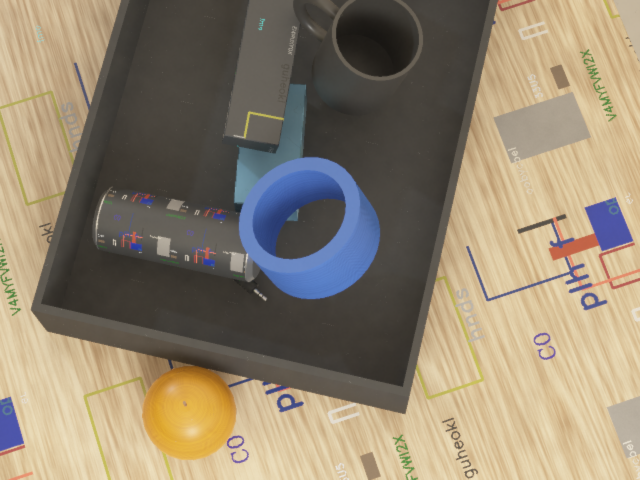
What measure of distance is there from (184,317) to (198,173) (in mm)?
124

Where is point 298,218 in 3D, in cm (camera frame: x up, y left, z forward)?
(1.8, 1.8, 134.3)

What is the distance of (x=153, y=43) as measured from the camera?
1388 millimetres

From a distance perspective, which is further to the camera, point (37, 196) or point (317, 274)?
point (37, 196)

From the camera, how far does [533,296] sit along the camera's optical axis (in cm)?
132.6

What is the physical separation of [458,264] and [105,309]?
29.2cm

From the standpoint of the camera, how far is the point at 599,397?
4.272ft

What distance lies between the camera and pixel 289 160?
4.315ft

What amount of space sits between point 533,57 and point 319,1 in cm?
23.2

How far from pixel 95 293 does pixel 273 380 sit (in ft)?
0.54

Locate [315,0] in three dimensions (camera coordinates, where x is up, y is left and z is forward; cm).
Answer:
(18.4, 0.3, 124.5)

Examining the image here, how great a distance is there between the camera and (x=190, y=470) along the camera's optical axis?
50.75 inches

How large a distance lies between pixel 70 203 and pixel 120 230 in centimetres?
4.5

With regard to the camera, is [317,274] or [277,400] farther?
[277,400]

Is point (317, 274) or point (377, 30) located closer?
point (317, 274)

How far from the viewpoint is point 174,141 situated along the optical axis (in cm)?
136.3

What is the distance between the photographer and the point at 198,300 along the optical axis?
1325 mm

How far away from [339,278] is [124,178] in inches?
9.23

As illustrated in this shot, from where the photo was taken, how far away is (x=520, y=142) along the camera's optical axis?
136.3cm

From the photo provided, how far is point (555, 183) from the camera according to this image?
1.35 m

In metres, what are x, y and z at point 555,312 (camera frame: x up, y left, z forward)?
(-0.059, -0.193, 1.322)
